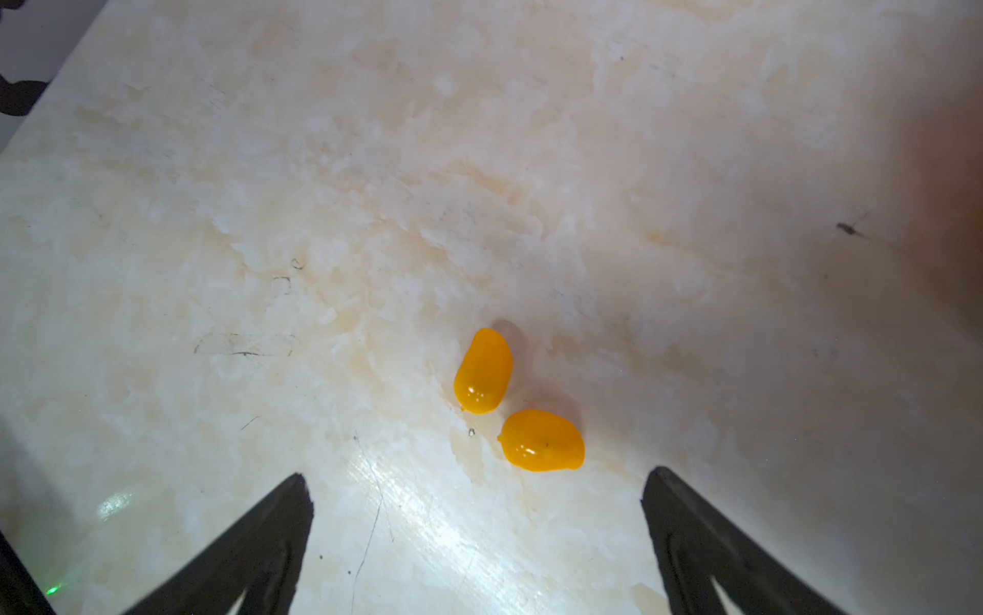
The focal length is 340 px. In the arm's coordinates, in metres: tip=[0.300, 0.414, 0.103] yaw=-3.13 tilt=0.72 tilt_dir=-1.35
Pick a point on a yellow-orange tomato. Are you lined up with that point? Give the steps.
Yellow-orange tomato: pixel (540, 438)
Spot straight below the gripper: (508, 451)
Error right in the image ≈ 0.015 m
Error up in the image ≈ 0.006 m
Image right, in the arm's axes = (cos(yaw), sin(yaw)) = (cos(-3.13), sin(-3.13)) = (-1.000, -0.012)
Image up, in the arm's axes = (-sin(yaw), cos(yaw)) = (0.012, -1.000)
Move = error right × image right + error up × image up = 0.015 × (-1.000, -0.012) + 0.006 × (0.012, -1.000) = (-0.015, -0.006) m
New position = tip + move = (0.300, 0.414) + (-0.015, -0.006) = (0.285, 0.408) m
Length of the move = √((-0.015)² + (-0.006)²) = 0.016 m
Lined up (within 0.02 m)? 0.016 < 0.02, so yes
